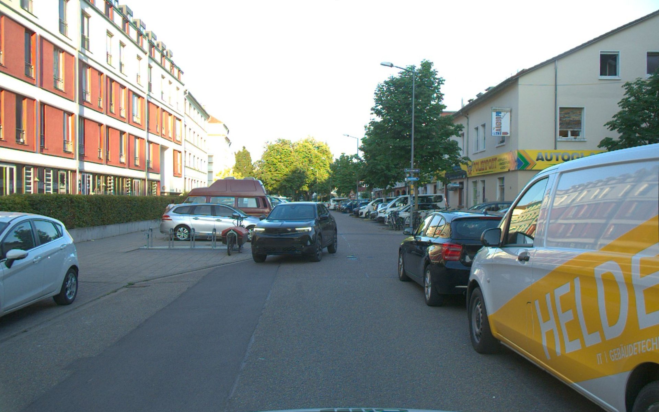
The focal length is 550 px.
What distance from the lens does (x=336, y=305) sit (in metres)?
8.55

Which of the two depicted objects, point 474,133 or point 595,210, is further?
point 474,133

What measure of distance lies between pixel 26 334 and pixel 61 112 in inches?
1188

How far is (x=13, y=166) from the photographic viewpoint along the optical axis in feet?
93.8

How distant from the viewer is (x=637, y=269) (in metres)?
3.09

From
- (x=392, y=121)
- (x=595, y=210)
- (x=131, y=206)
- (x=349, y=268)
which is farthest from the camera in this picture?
(x=392, y=121)

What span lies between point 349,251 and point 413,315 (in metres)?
9.51

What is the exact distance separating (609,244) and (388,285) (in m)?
7.19

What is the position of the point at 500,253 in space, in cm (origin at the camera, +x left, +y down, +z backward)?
(-160, 47, -533)

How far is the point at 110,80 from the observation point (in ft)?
137

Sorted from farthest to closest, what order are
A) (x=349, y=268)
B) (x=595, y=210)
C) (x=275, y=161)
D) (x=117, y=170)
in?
(x=275, y=161) > (x=117, y=170) > (x=349, y=268) > (x=595, y=210)

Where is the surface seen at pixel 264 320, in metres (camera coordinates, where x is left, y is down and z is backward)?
(0.93, 1.49, -7.35)

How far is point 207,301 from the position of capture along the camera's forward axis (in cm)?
912

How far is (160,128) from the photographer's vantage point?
55.1 m

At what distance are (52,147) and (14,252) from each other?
89.7ft

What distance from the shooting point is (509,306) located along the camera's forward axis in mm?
5060

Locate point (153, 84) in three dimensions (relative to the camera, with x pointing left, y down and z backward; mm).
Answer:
(17232, -10699, -52599)

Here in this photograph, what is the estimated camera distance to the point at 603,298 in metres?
3.39

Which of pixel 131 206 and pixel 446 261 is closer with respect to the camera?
pixel 446 261

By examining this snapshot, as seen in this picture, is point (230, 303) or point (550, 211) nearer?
point (550, 211)

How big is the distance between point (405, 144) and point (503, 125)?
547cm

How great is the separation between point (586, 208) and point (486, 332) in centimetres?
229

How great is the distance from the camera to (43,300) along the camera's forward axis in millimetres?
8225
